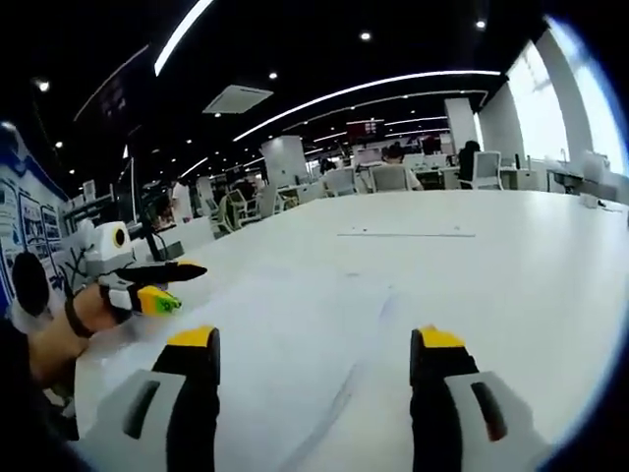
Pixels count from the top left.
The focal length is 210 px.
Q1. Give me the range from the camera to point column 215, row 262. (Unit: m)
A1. Somewhere near 0.446 m.

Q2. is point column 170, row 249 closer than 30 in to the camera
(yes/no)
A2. no

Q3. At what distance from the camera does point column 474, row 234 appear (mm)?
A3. Depth: 299 mm.

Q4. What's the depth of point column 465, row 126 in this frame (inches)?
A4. That's 140.2 in.

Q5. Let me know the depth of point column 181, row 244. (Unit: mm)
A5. I'd say 1695 mm.

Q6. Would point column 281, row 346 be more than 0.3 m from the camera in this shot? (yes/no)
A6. no

